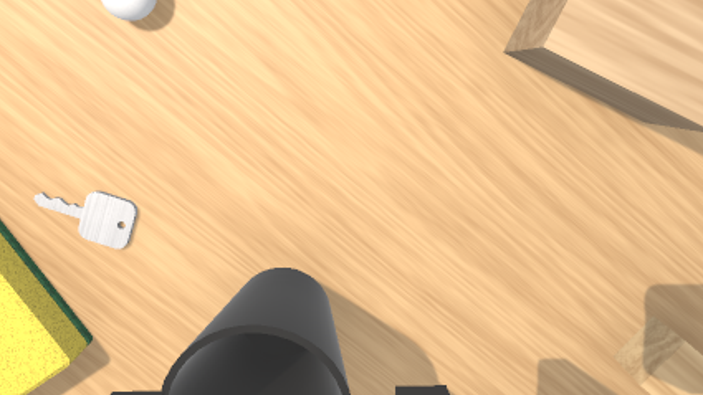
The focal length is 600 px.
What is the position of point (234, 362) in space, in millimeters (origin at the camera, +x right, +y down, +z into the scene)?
(-55, 78, 282)

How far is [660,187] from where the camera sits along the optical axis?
0.295 metres

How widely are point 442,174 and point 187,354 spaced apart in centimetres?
14.7

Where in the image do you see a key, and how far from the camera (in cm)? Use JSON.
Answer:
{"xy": [98, 217], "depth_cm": 29.2}

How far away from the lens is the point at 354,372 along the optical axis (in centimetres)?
31.4

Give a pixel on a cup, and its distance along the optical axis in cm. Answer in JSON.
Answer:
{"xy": [262, 382], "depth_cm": 28.5}

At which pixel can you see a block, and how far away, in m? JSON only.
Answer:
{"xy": [640, 38], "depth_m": 0.224}

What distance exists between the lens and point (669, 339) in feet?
0.950

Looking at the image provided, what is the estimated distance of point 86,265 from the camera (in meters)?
0.301

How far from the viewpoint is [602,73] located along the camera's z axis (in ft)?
0.743

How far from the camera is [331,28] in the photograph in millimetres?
278

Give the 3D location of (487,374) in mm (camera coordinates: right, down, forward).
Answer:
(70, 91, 315)

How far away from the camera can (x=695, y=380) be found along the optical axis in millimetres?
285

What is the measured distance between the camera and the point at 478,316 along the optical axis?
30.8cm
